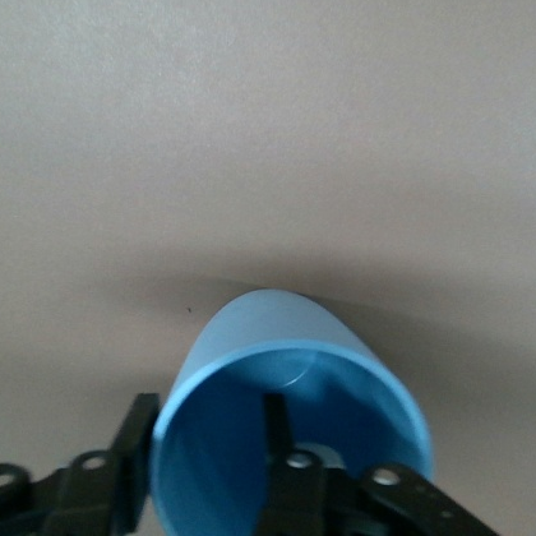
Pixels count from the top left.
alignment offset from the gripper's centerline to the blue cup @ x=268, y=337 = 1.8 cm to the right, then 3.5 cm up
the blue cup @ x=268, y=337 depth value = 14.0 cm
